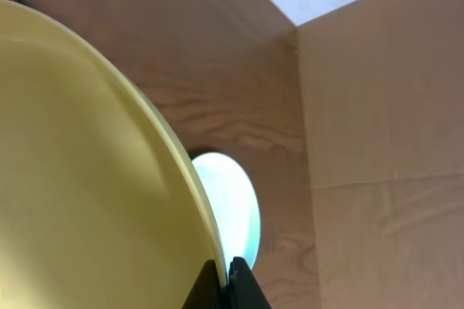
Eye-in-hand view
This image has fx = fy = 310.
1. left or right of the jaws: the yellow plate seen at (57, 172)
Left.
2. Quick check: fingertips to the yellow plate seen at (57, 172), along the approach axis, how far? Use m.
0.037 m.
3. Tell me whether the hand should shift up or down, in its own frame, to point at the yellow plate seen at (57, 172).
Up.
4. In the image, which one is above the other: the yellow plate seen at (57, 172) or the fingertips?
The yellow plate seen at (57, 172).
